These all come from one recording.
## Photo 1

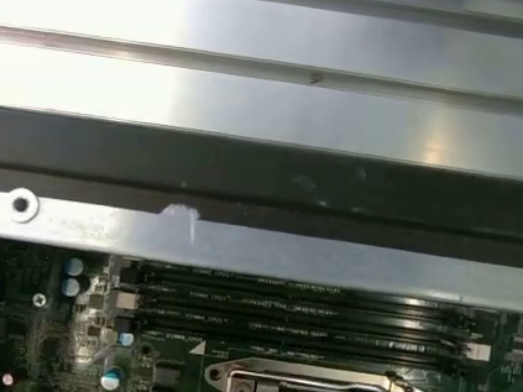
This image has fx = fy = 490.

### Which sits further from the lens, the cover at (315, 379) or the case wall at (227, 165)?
The cover

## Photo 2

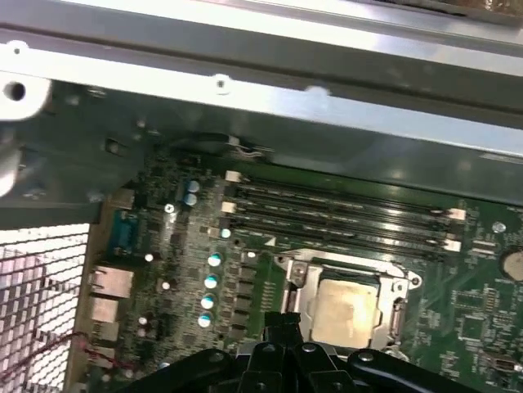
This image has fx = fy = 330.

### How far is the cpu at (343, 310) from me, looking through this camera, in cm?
21.5 centimeters

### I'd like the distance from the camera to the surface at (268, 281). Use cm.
22.4 centimeters

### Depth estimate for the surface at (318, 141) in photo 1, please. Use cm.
25.3 centimeters

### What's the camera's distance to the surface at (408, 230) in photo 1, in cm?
7.2 centimeters

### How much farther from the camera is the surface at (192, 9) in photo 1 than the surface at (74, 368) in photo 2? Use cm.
5.8 centimeters

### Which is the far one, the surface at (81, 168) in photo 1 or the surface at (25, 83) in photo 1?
The surface at (25, 83) in photo 1

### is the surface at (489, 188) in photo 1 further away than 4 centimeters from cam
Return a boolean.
True

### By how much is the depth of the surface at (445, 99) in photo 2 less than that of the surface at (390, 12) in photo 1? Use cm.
18.4 centimeters

